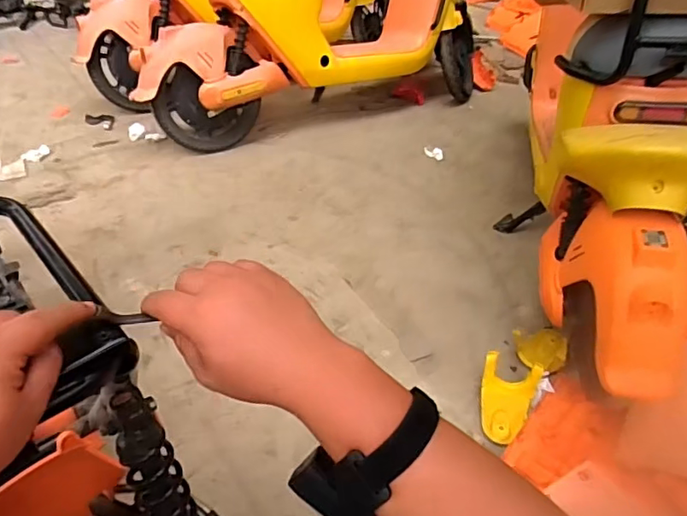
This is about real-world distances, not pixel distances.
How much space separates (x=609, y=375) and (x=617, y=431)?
16.4 centimetres

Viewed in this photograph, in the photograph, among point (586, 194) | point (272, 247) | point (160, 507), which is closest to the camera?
point (160, 507)

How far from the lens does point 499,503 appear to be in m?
0.325

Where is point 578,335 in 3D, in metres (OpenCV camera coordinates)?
(0.521, 0.171, 1.199)

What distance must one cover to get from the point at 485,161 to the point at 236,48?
1.009 meters

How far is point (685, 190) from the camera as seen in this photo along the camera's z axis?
894mm

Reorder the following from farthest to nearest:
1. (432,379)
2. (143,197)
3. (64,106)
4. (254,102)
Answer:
1. (64,106)
2. (254,102)
3. (143,197)
4. (432,379)

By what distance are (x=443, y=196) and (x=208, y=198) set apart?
0.796 m

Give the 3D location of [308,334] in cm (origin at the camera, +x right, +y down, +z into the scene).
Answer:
(-2.3, 5.1, 36.4)

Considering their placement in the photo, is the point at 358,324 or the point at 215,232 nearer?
the point at 358,324

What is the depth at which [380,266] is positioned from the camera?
1460 mm

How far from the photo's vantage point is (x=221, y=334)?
35.7 cm

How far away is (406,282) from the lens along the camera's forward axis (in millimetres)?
1413

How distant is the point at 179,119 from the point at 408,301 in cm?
115.4

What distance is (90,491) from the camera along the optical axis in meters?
0.629

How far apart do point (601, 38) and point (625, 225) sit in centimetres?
33.4

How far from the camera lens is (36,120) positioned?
7.700 feet

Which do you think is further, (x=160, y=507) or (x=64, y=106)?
(x=64, y=106)

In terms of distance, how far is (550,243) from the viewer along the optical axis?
1.203 m

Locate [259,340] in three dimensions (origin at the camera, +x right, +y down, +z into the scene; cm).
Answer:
(-5.6, 5.4, 35.7)

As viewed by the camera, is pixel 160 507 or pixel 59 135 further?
pixel 59 135

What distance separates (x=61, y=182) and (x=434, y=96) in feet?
5.724

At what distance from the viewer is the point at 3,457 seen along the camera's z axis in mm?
306
